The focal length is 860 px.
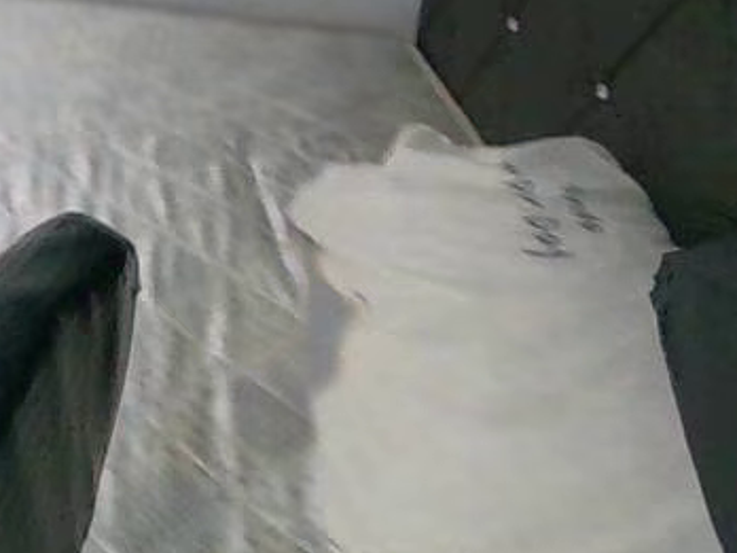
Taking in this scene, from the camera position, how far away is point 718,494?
3.80 inches

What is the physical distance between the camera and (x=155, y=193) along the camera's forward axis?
899 millimetres

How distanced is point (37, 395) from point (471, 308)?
19.41 inches

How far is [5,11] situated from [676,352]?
1.40 m

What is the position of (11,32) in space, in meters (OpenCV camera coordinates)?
(-0.522, -0.356, 1.220)

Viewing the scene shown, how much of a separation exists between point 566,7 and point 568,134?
0.15m

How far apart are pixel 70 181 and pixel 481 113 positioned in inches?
22.09

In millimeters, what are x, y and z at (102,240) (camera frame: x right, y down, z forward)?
(-28, -4, 90)

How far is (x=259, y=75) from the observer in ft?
4.11

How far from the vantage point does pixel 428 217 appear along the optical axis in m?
0.66

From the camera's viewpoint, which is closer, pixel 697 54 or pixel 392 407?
pixel 392 407

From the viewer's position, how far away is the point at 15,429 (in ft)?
0.22

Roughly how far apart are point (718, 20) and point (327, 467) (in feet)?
1.61

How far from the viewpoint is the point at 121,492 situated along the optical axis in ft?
1.86

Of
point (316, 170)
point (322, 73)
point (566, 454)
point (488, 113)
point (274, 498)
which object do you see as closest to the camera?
point (566, 454)

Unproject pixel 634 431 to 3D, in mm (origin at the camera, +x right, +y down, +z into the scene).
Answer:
(139, 81, 467)

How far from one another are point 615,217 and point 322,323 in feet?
0.78

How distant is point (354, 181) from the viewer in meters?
0.76

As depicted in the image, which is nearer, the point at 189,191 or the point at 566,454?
the point at 566,454

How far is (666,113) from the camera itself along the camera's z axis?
2.547ft

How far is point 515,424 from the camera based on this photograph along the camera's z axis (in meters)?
0.48

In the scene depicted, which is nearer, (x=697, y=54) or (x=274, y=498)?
(x=274, y=498)

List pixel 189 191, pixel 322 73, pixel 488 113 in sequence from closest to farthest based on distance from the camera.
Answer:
pixel 189 191
pixel 488 113
pixel 322 73
